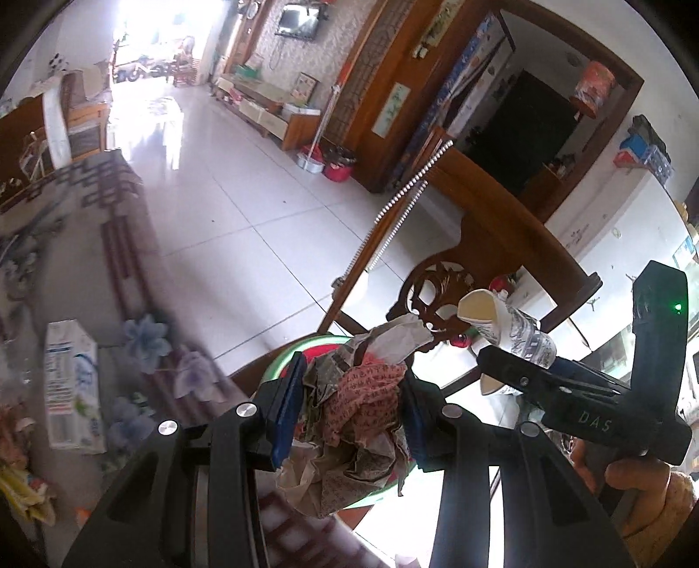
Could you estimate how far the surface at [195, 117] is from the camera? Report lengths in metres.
Estimated at 2.08 metres.
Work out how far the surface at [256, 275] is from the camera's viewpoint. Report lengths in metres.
Close to 1.23 metres.
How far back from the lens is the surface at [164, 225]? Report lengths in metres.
Estimated at 1.17 metres.
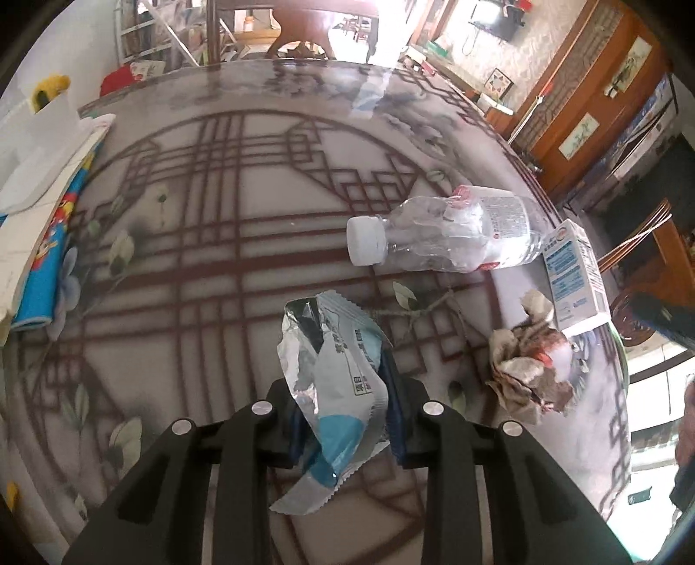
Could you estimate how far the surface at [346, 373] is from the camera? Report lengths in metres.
Estimated at 0.08 metres.
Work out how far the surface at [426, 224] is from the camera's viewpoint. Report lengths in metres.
Close to 0.16 metres.
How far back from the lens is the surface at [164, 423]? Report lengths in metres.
Estimated at 0.11 metres.
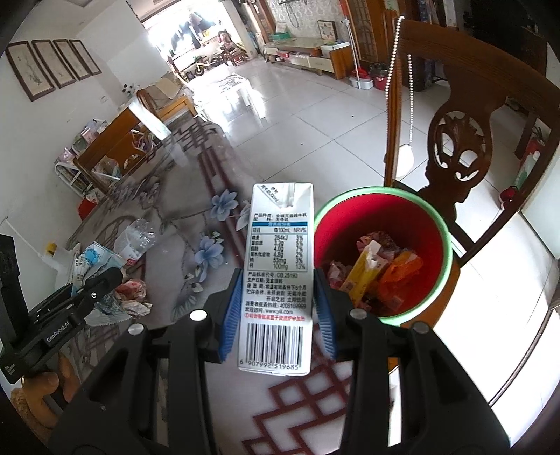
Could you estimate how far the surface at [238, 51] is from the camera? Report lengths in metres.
Estimated at 3.68 metres.
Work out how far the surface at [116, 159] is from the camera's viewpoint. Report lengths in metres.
Close to 0.65 metres.
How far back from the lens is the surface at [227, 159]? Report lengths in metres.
Estimated at 0.44 metres.
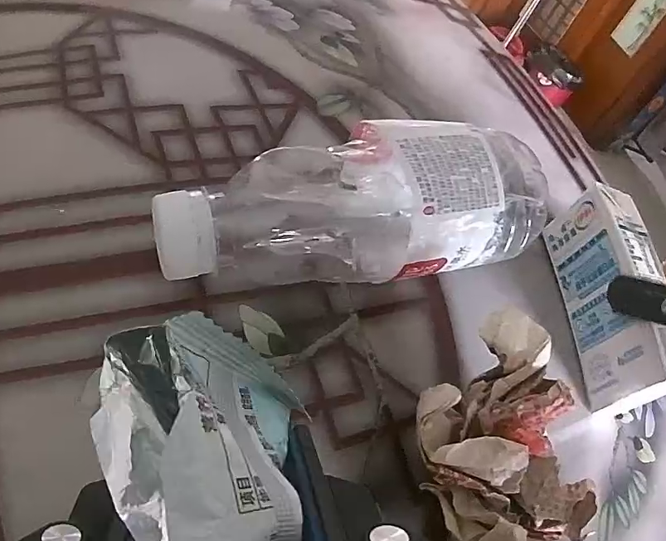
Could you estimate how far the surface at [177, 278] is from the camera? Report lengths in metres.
Estimated at 0.17 metres.
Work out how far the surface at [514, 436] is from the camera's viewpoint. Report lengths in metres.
Close to 0.15 metres.
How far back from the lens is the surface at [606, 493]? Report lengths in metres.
Estimated at 0.22 metres.
